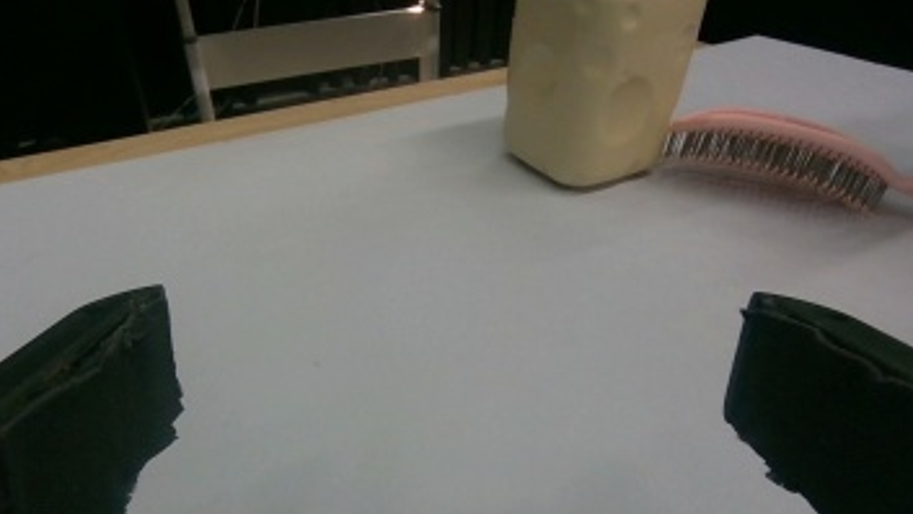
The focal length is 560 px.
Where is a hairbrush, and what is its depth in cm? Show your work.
Position in the image: (769, 145)
Opposite edges: (801, 187), (816, 124)
Span in the image = sqrt((816 - 801)**2 + (187 - 124)**2) = 65 px
True span ~ 3.6 cm
Distance from the camera = focal length * true span / span in the image = 560 * 3.6 / 65 = 31.0 cm
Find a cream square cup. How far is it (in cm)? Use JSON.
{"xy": [606, 32], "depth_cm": 28.3}
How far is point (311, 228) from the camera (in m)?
0.31
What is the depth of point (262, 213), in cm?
32.8
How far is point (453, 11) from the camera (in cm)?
230.8
